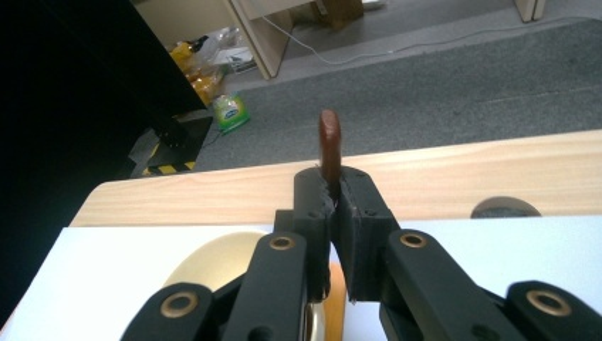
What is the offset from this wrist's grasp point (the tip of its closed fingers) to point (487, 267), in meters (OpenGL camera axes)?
(0.119, -0.057, -0.097)

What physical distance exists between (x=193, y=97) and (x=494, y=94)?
1228 mm

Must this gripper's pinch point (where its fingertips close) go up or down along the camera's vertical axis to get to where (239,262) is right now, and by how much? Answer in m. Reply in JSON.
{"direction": "down", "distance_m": 0.058}

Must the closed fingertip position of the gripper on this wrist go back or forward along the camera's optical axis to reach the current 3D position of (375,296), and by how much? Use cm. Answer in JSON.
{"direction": "back", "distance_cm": 3.0}

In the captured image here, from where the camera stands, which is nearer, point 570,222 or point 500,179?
point 570,222

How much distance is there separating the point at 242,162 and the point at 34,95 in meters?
0.784

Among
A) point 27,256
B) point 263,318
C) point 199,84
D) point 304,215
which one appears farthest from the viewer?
point 199,84

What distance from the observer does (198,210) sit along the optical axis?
1.222 feet

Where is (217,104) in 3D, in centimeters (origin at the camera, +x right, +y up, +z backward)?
(-42.5, 35.0, -159.6)

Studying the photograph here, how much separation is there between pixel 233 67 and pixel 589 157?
178.9 centimetres

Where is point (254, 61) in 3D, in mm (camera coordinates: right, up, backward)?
(-257, 627, -1752)

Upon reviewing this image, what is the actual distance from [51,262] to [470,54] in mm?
1447

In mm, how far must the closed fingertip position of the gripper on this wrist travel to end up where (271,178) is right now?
253

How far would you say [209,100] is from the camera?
1.719m

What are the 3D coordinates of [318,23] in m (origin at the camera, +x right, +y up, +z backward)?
(0.113, 0.889, -1.840)

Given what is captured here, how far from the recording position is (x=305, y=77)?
1560 millimetres

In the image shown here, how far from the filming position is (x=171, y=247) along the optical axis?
32.6 cm

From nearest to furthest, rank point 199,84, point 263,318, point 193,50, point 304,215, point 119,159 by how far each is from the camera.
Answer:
point 263,318, point 304,215, point 119,159, point 199,84, point 193,50

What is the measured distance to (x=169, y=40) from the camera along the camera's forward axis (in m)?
1.623

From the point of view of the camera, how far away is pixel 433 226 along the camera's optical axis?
9.39 inches

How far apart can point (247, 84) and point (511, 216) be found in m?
1.634

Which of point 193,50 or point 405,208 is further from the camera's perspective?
point 193,50

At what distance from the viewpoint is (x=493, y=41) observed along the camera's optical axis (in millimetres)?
1241

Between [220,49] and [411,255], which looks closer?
[411,255]

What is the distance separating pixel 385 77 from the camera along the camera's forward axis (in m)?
1.343

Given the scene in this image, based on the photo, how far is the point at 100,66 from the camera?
1191 millimetres

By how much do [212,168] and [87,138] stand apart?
522 mm
